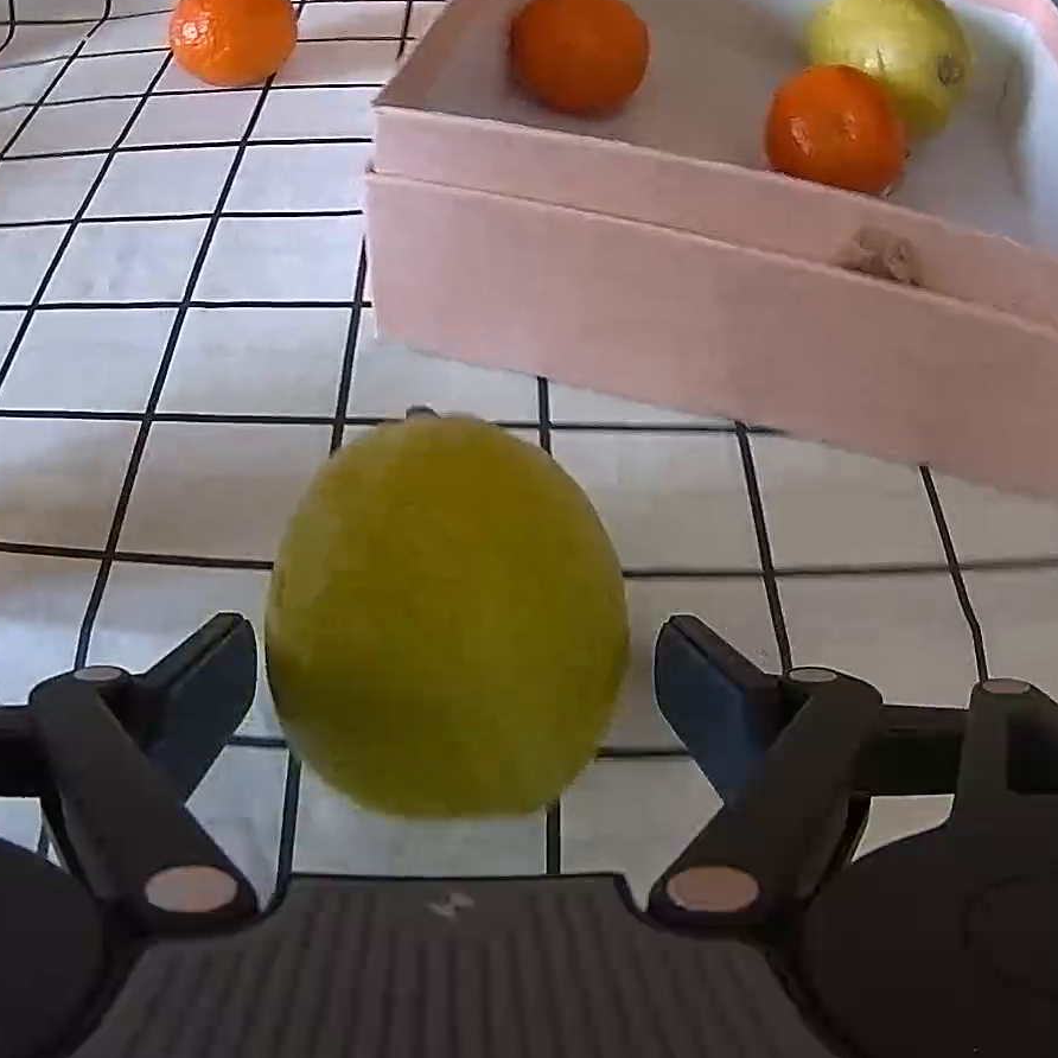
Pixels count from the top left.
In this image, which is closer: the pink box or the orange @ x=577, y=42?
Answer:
The pink box.
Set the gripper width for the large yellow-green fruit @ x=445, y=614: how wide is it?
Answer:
4.9 centimetres.
